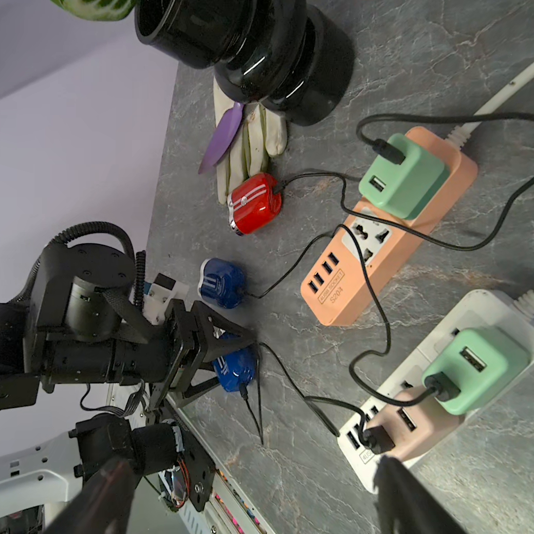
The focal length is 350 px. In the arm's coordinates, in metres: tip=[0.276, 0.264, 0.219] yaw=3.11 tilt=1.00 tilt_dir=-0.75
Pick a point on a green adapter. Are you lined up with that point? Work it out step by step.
Green adapter: at (399, 187)
Spot straight below the gripper: (445, 410)
Offset right in the image ≈ -0.020 m
Offset up in the image ≈ 0.119 m
Image right, in the arm's axes = (cos(yaw), sin(yaw)) = (cos(3.11), sin(3.11)) = (-1.000, 0.032)
Image up, in the arm's axes = (-sin(yaw), cos(yaw)) = (-0.032, -1.000)
Move = offset right × image right + offset up × image up = -0.020 × (-1.000, 0.032) + 0.119 × (-0.032, -1.000) = (0.016, -0.120) m
Target = tip + move = (0.276, 0.264) + (0.016, -0.120) = (0.292, 0.144) m
Length of the move = √(0.016² + (-0.120)²) = 0.121 m
Lined up (within 0.02 m)? 0.121 ≥ 0.02, so no
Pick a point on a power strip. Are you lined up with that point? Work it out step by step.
Power strip: at (485, 308)
Spot straight below the gripper: (445, 410)
Offset right in the image ≈ 0.009 m
Offset up in the image ≈ 0.052 m
Image right, in the arm's axes = (cos(yaw), sin(yaw)) = (cos(3.11), sin(3.11)) = (-1.000, 0.032)
Image up, in the arm's axes = (-sin(yaw), cos(yaw)) = (-0.032, -1.000)
Move = offset right × image right + offset up × image up = 0.009 × (-1.000, 0.032) + 0.052 × (-0.032, -1.000) = (-0.011, -0.052) m
Target = tip + move = (0.276, 0.264) + (-0.011, -0.052) = (0.265, 0.212) m
Length of the move = √((-0.011)² + (-0.052)²) = 0.053 m
Lined up (within 0.02 m)? 0.053 ≥ 0.02, so no
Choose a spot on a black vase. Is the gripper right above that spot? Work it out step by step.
Black vase: at (276, 51)
Spot straight below the gripper: (445, 410)
Offset right in the image ≈ -0.108 m
Offset up in the image ≈ 0.249 m
Image right, in the arm's axes = (cos(yaw), sin(yaw)) = (cos(3.11), sin(3.11)) = (-1.000, 0.032)
Image up, in the arm's axes = (-sin(yaw), cos(yaw)) = (-0.032, -1.000)
Move = offset right × image right + offset up × image up = -0.108 × (-1.000, 0.032) + 0.249 × (-0.032, -1.000) = (0.100, -0.252) m
Target = tip + move = (0.276, 0.264) + (0.100, -0.252) = (0.376, 0.012) m
Length of the move = √(0.100² + (-0.252)²) = 0.271 m
Lined up (within 0.02 m)? 0.271 ≥ 0.02, so no
